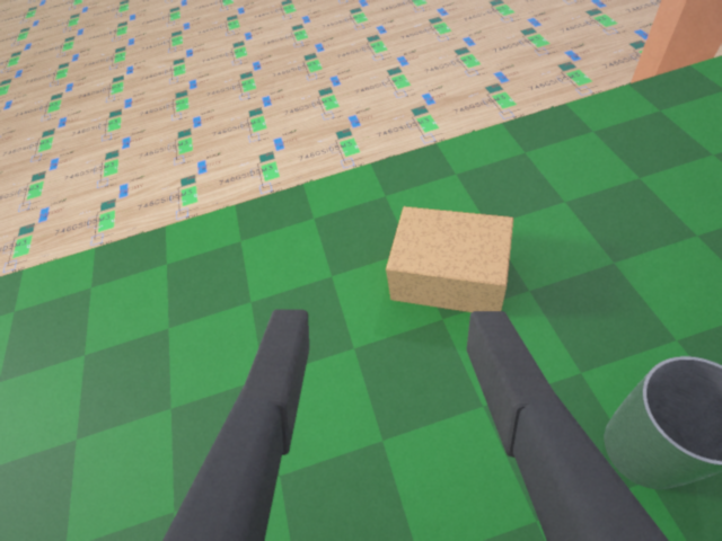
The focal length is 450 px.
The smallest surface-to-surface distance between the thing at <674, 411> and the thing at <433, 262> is 8 centimeters.
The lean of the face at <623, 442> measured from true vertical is 2 deg.
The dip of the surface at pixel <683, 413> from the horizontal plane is 87 deg.
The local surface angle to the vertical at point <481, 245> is 90 deg.
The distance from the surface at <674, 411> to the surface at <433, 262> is 14 centimeters.
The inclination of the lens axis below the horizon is 54 deg.
